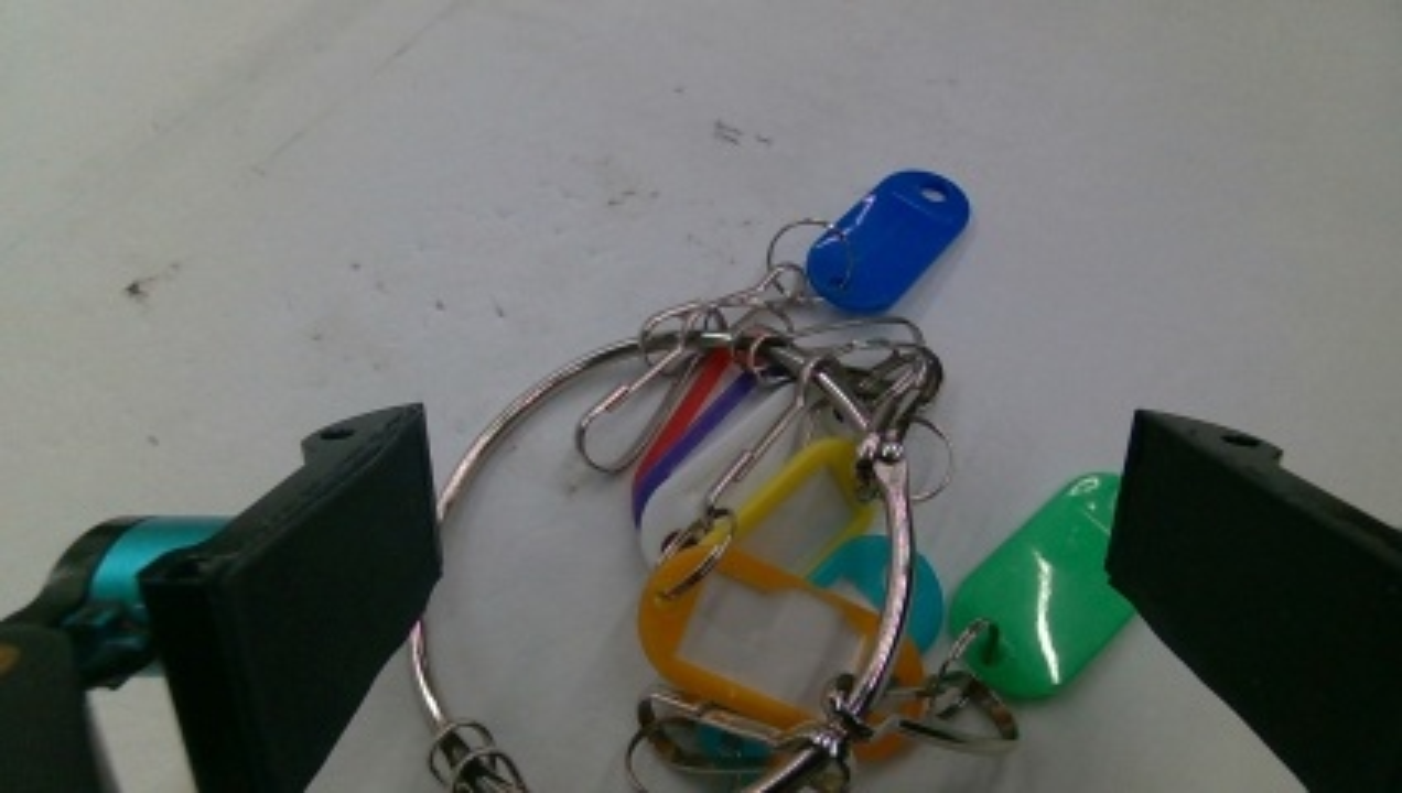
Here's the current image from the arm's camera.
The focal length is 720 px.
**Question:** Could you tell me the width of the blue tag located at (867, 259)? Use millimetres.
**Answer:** 21 mm

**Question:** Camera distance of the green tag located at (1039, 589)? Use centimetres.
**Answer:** 11.9 cm

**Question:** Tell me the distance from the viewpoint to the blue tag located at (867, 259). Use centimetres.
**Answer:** 15.2 cm

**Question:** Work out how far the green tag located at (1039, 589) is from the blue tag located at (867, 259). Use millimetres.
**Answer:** 73 mm

